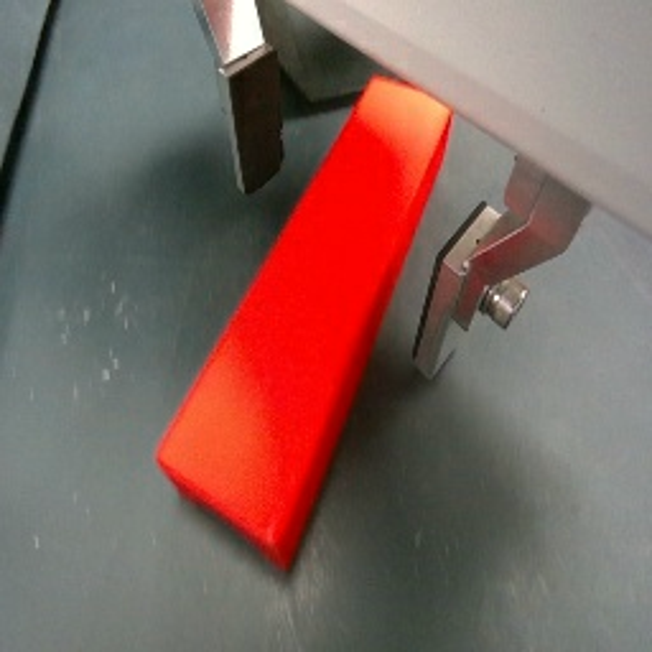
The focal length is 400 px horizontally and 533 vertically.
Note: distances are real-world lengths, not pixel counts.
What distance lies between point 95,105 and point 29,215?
0.067 meters

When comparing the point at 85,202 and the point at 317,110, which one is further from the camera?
the point at 317,110

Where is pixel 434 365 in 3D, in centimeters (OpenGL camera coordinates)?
(3.7, -0.9, -12.7)

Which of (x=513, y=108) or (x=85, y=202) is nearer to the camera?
(x=513, y=108)

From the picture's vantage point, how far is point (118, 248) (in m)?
0.170

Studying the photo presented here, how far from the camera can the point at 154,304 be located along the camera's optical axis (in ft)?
0.510

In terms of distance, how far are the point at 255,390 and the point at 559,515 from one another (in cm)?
9.1

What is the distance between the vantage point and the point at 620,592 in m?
0.104

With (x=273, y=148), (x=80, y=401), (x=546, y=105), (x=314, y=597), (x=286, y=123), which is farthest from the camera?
(x=286, y=123)

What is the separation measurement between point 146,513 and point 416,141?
0.451 feet

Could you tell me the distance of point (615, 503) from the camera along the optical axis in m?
0.114

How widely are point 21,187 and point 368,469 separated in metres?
0.193

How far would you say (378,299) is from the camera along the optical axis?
0.126 metres

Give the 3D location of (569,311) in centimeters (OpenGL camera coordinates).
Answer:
(9.2, 0.4, -14.5)

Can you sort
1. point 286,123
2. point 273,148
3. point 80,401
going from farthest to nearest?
1. point 286,123
2. point 273,148
3. point 80,401

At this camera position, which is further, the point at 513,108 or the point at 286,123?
the point at 286,123

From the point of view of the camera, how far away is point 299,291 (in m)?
0.125

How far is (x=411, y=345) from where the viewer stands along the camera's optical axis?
14.2 cm

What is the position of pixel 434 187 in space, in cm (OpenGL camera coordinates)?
(5.2, 4.7, -17.8)

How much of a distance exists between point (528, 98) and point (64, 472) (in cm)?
14.5

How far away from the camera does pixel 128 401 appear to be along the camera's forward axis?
13.7cm

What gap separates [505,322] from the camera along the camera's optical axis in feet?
0.366

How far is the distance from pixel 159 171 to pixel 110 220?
1.17 inches
